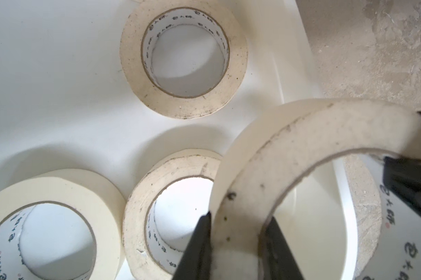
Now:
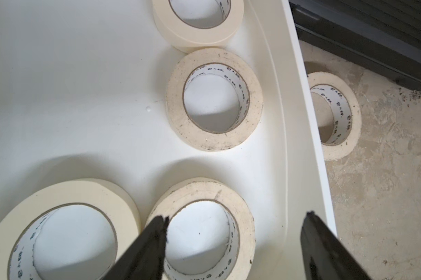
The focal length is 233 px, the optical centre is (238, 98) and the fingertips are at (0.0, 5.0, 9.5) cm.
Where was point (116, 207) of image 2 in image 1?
[86, 200]
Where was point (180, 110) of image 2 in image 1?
[141, 77]
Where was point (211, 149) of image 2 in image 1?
[188, 117]
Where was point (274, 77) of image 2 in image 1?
[256, 13]
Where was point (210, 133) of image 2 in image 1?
[184, 99]
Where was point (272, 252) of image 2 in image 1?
[282, 218]
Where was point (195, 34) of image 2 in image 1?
out of view
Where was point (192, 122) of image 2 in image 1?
[159, 89]
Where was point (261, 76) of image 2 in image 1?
[241, 14]
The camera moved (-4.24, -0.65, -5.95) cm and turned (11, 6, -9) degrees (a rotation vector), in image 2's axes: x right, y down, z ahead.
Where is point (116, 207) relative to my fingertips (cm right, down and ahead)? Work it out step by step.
Same point in image 1: (86, 200)
Lens distortion: small
Corrected for the turn = (86, 200) rotated by (-11, -6, 9) degrees = (8, 238)
Parallax in x = 8 - 116 = -108 px
Pixels from centre = 8 - 238 = -230 px
Depth = (focal length * move right - pixels from centre * move ahead) / parallax = (233 * (-4.24) - (-230) * (-5.95)) / (-108) = (-987.92 - 1368.5) / (-108) = -2356.42 / (-108) = 21.8 cm
Right of the camera ≈ -11.4 cm
Down from the camera ≈ 9.7 cm
Offset = (right, down, depth) - fingertips = (-11.4, 9.7, 21.8) - (0.0, 5.0, 9.5) = (-11.4, 4.7, 12.3) cm
Would closing now pinch that exact spot? no
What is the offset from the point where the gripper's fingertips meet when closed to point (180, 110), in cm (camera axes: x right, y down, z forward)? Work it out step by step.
Same point in image 1: (141, 77)
Lens distortion: small
Corrected for the turn = (141, 77) rotated by (-11, -6, 9) degrees = (113, 104)
Parallax in x = 113 - 180 = -67 px
Pixels from centre = 113 - 238 = -125 px
Depth = (focal length * move right - pixels from centre * move ahead) / parallax = (233 * (-4.24) - (-125) * (-5.95)) / (-67) = (-987.92 - 743.75) / (-67) = -1731.67 / (-67) = 25.8 cm
Right of the camera ≈ -6.5 cm
Down from the camera ≈ 1.2 cm
Offset = (right, down, depth) - fingertips = (-6.5, 1.2, 25.8) - (0.0, 5.0, 9.5) = (-6.5, -3.8, 16.3) cm
Would closing now pinch that exact spot? no
